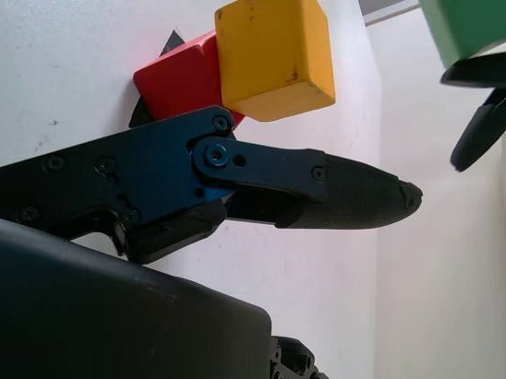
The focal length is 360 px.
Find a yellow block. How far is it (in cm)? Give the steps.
Position in the image: (273, 41)
Opposite edges: (219, 63), (331, 53)
Apparent span = sqrt((331 - 219)**2 + (63 - 53)**2) = 112 px
Physical span ~ 5.7 cm
Distance from the camera = focal length * physical span / apparent span = 360 * 5.7 / 112 = 18.3 cm
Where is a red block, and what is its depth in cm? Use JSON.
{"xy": [179, 83], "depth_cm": 18.6}
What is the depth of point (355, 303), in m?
0.51
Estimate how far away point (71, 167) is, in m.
0.08
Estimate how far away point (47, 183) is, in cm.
7.5
